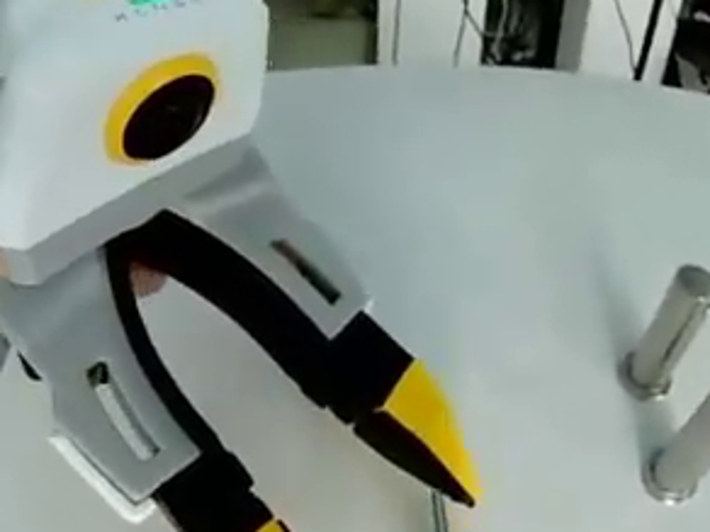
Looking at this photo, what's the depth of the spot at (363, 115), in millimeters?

Looks like 405 millimeters.

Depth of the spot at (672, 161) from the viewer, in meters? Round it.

Roughly 0.35 meters from the viewpoint.

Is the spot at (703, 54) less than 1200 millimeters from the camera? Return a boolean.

False

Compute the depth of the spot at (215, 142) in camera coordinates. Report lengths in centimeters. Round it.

Close to 12 centimeters.

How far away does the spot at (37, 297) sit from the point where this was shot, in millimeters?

Depth: 110 millimeters.

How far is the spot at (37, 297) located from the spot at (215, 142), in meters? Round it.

Close to 0.06 meters.

